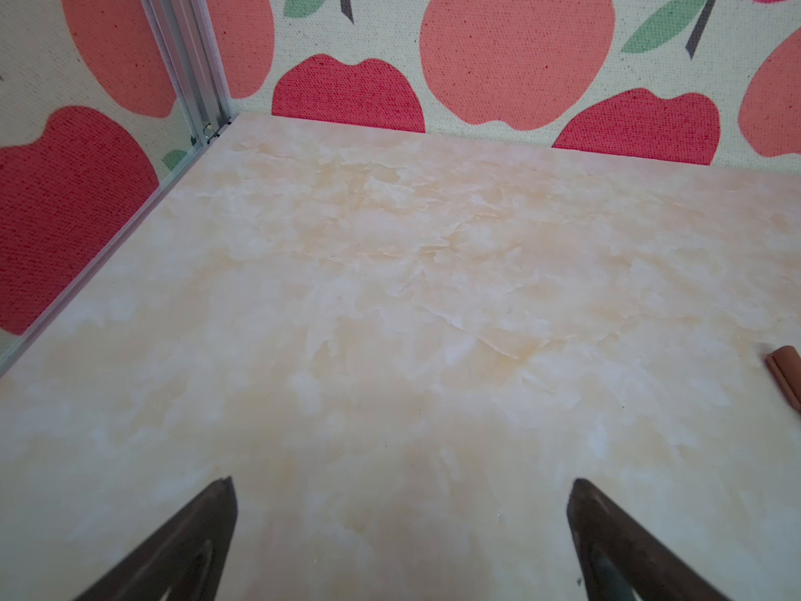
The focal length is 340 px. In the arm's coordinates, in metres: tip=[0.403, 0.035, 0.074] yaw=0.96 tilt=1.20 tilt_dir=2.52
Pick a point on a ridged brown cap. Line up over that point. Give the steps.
Ridged brown cap: at (800, 390)
Spot straight below the gripper: (392, 542)
Error right in the image ≈ 0.231 m
Error up in the image ≈ 0.066 m
Image right, in the arm's axes = (cos(yaw), sin(yaw)) = (cos(0.96), sin(0.96)) = (0.574, 0.819)
Image up, in the arm's axes = (-sin(yaw), cos(yaw)) = (-0.819, 0.574)
Move = error right · image right + error up · image up = 0.231 · (0.574, 0.819) + 0.066 · (-0.819, 0.574) = (0.079, 0.227) m
Goal = tip + move = (0.403, 0.035) + (0.079, 0.227) = (0.482, 0.262) m
Length of the move = √(0.079² + 0.227²) = 0.240 m
Already lined up (within 0.02 m)? 0.240 ≥ 0.02, so no
